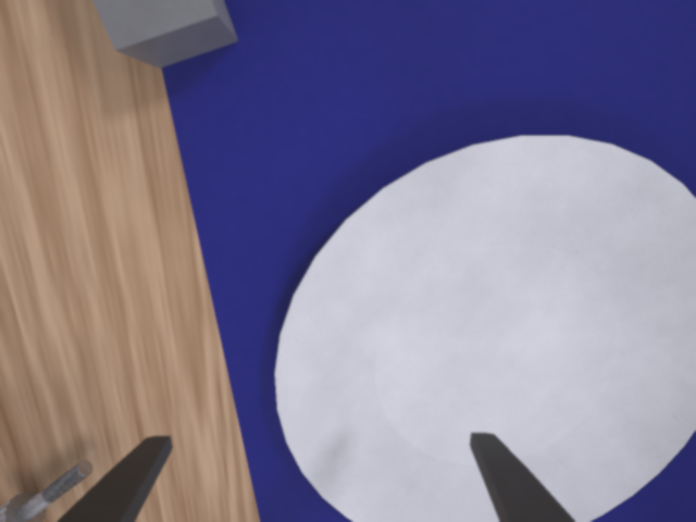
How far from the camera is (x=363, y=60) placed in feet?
0.511

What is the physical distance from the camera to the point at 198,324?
7.22 inches

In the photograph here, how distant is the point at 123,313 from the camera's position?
0.587 feet

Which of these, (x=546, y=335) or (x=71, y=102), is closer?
(x=71, y=102)

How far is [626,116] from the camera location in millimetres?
171

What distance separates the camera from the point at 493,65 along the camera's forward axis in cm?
16.0

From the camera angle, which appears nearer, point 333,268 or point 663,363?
point 333,268

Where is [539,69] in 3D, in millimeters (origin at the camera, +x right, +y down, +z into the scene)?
(77, -77, 162)

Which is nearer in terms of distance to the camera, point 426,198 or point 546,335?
point 426,198

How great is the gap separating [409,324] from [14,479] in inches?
8.19

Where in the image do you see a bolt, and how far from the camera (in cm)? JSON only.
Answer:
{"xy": [34, 507], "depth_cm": 19.0}

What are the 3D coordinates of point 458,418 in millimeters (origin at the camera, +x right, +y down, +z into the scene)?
(56, 80, 205)

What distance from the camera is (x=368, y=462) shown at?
0.658ft

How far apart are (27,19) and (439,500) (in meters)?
0.274

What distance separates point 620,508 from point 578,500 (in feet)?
0.161

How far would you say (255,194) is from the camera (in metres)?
0.168

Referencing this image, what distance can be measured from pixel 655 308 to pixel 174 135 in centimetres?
22.5

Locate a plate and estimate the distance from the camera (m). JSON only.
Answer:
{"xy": [497, 333], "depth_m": 0.192}

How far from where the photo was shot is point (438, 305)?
185 mm
